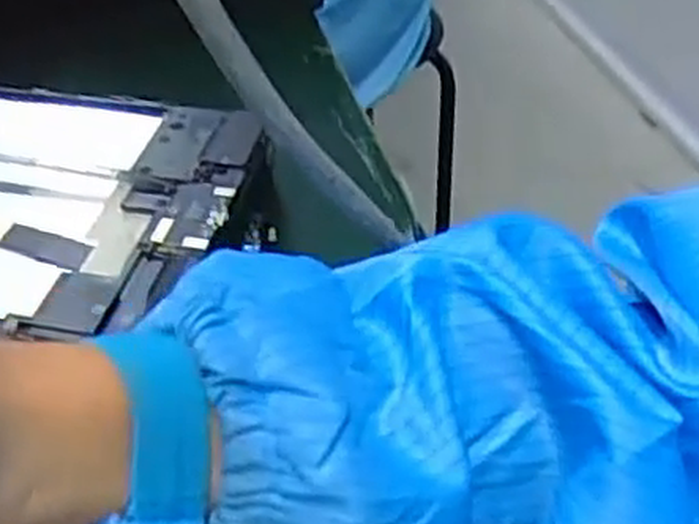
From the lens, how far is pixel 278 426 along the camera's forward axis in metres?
0.225

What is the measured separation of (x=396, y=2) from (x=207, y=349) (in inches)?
37.85

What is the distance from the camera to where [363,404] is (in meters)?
0.256

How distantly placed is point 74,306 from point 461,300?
0.422 feet

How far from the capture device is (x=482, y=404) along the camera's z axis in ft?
0.891

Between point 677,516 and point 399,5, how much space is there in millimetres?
959

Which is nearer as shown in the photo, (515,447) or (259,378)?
(259,378)

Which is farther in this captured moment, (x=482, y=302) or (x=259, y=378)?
(x=482, y=302)

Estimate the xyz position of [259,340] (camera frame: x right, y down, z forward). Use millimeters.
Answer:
(-20, 18, 234)

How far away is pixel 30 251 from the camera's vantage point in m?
0.356

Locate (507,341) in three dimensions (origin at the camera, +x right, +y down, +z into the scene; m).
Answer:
(0.040, 0.020, 0.272)

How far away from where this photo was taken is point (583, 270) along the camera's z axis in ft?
0.935

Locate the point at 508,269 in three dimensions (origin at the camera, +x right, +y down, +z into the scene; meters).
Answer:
(0.041, 0.002, 0.272)

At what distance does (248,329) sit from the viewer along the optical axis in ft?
0.773

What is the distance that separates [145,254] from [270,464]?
141 mm

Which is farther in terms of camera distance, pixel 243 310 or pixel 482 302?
pixel 482 302

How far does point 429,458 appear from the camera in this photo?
0.802ft

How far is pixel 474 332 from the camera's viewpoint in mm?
272

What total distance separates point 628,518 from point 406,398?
0.057 metres

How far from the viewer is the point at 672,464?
249 mm

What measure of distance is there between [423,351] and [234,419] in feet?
0.177
